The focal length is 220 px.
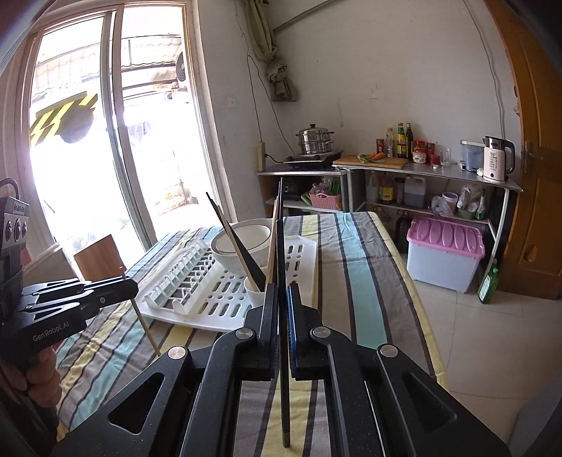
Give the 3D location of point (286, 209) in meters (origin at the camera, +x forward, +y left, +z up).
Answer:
(1.887, -0.058, 0.229)

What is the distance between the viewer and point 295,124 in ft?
5.739

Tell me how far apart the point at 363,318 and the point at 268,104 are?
176.9cm

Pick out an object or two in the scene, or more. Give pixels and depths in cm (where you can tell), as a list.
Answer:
- bright sliding window (116, 140)
- black chopstick (282, 351)
- pink-lidded storage box (444, 253): 96.8 cm

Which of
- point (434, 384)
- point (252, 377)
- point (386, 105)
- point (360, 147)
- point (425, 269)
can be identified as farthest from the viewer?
point (360, 147)

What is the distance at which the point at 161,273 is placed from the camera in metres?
0.493

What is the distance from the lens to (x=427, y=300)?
1048 mm

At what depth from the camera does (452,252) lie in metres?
0.926

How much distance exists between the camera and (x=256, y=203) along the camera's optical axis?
173.6cm

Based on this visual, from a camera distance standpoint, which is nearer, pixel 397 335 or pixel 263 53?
pixel 397 335

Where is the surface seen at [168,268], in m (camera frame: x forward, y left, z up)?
(0.514, 0.293, -0.085)

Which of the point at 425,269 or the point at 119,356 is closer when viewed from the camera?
the point at 119,356

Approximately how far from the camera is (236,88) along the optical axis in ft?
4.330

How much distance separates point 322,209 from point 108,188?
1.423 m

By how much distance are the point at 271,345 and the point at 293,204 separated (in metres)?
1.599

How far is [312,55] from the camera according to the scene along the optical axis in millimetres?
1319

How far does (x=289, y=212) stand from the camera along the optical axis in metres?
1.898

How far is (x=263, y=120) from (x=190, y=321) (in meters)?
1.653
